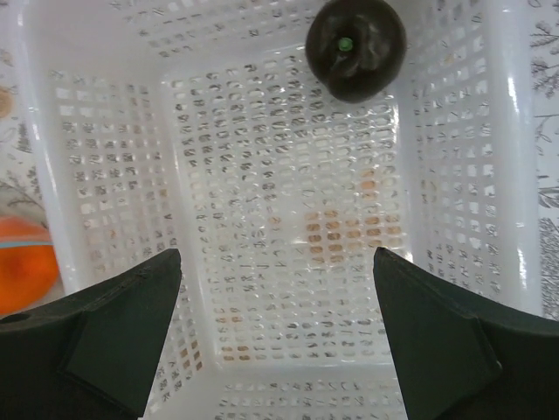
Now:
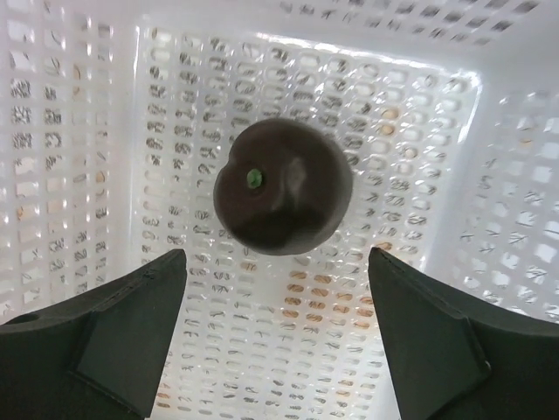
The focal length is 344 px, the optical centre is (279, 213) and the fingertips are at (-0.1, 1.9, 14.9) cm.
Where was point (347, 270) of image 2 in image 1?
[347, 202]
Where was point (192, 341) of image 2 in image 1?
[252, 295]
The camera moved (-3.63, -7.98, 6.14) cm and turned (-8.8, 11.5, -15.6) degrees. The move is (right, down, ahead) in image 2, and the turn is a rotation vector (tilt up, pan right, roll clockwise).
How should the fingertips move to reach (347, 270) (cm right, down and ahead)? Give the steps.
Match in image 1: (347, 202)
Lens distortion: small
Corrected for the turn = (347, 202) rotated by (8.8, -11.5, 15.6) degrees = (286, 159)
Parallax in y = 159 - 270 = -111 px
Pixels from centre = 159 - 213 = -54 px
Depth = (focal length * move down - pixels from centre * move ahead) / parallax = (344 * (-7.98) - (-54) * 6.14) / (-111) = (-2745.12 - (-331.56)) / (-111) = -2413.56 / (-111) = 21.7 cm
Right of the camera = (x - centre x) * depth / focal length = (347 - 279) * 21.7 / 344 = 4.3 cm
Down from the camera = (y - centre y) * depth / focal length = (270 - 213) * 21.7 / 344 = 3.6 cm
Offset = (right, down, depth) - fingertips = (4.3, 3.6, 21.7) - (-0.1, 1.9, 14.9) = (4.4, 1.7, 6.8) cm
Between the fingers? no
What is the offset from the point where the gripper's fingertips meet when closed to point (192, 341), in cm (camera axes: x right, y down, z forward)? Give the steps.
Match in image 1: (252, 295)
Lens distortion: small
Corrected for the turn = (252, 295) rotated by (8.8, -11.5, 15.6) degrees = (168, 224)
Parallax in y = 224 - 341 = -117 px
Pixels from centre = 224 - 213 = 11 px
Depth = (focal length * move down - pixels from centre * move ahead) / parallax = (344 * (-7.98) - 11 * 6.14) / (-117) = (-2745.12 - 67.54) / (-117) = -2812.66 / (-117) = 24.0 cm
Right of the camera = (x - centre x) * depth / focal length = (192 - 279) * 24.0 / 344 = -6.1 cm
Down from the camera = (y - centre y) * depth / focal length = (341 - 213) * 24.0 / 344 = 8.9 cm
Offset = (right, down, depth) - fingertips = (-6.1, 8.9, 24.0) - (-0.1, 1.9, 14.9) = (-6.0, 7.0, 9.1) cm
Between the fingers? no
